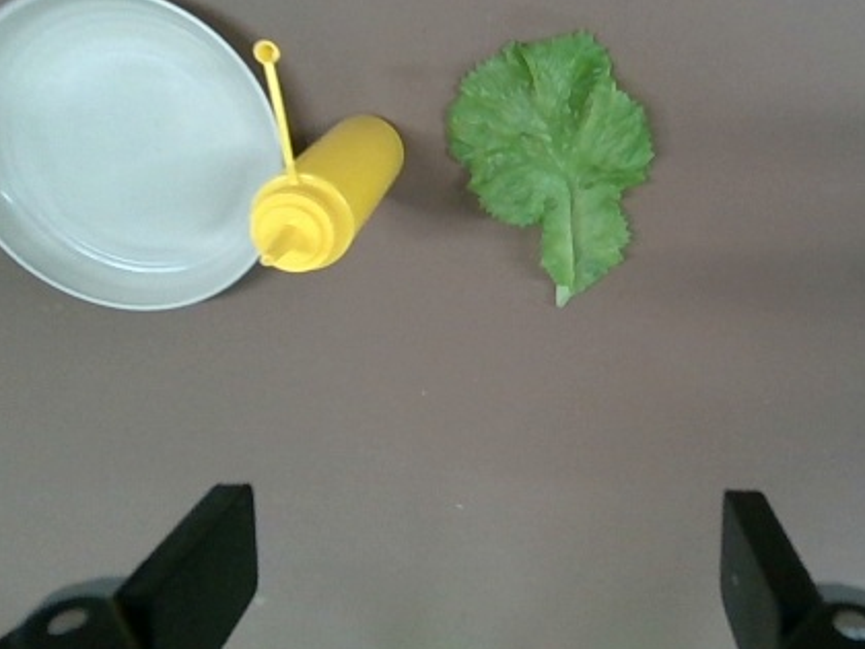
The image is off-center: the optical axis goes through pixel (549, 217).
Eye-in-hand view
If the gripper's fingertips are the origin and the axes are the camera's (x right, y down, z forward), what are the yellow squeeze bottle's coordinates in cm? (-8.8, -7.0, 19.4)
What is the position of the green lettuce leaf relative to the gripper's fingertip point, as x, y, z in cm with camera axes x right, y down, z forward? (1.6, -10.2, 30.7)
